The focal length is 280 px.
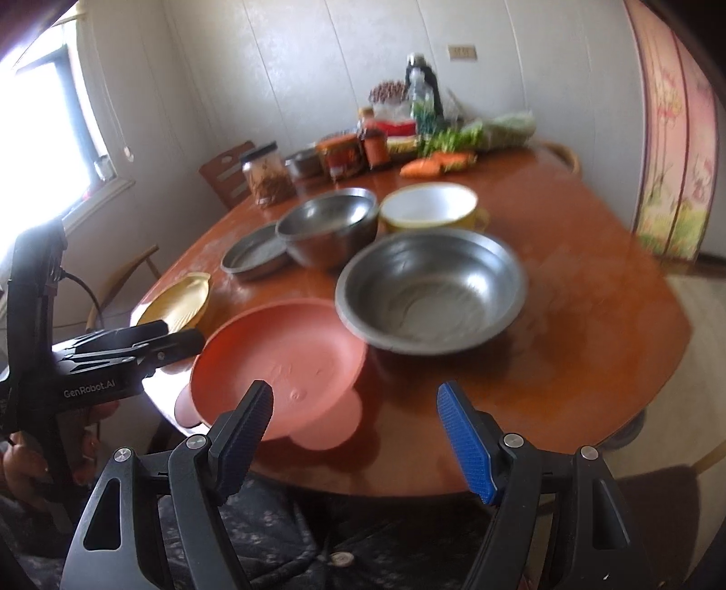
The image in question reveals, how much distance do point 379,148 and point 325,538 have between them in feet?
2.183

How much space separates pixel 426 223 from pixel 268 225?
0.284 meters

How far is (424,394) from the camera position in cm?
18.4

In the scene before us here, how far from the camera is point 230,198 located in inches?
45.39

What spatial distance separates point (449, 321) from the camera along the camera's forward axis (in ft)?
0.730

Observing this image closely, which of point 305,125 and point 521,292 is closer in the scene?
point 521,292

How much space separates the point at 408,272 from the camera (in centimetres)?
25.8

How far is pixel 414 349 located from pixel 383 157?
0.520m

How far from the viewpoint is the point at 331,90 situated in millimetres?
1014

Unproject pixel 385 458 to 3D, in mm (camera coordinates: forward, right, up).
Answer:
(158, 17, -92)

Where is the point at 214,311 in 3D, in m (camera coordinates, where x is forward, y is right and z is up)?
(0.328, -0.185, 0.000)

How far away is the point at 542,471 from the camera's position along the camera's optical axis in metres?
0.059

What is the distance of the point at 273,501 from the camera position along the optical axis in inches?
10.13

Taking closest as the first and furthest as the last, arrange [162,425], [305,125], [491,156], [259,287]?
[259,287] < [491,156] < [162,425] < [305,125]

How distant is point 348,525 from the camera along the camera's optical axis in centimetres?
24.7

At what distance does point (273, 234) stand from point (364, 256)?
0.828ft

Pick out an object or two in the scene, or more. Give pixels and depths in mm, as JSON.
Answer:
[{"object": "wide steel bowl", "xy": [431, 286], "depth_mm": 253}, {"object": "orange plate", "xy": [282, 359], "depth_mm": 231}]

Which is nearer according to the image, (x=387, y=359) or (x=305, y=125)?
(x=387, y=359)
